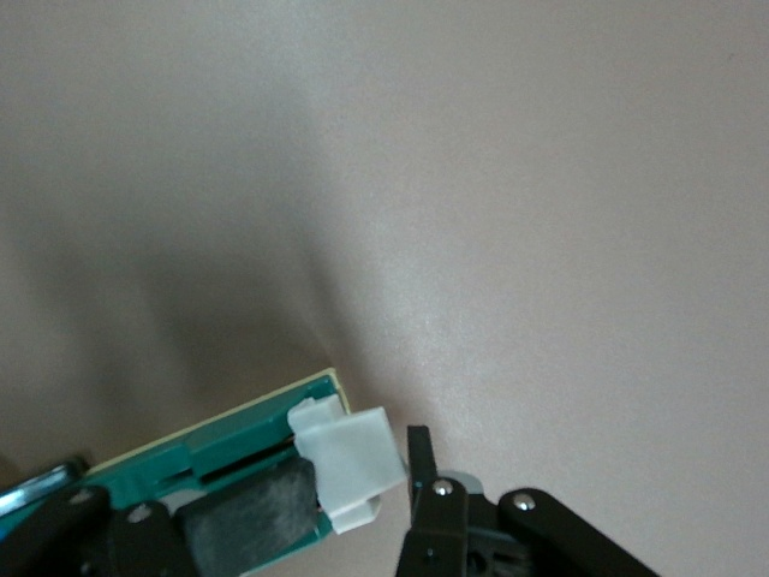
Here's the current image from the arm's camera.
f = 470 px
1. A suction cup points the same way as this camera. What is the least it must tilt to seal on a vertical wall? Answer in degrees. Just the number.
84
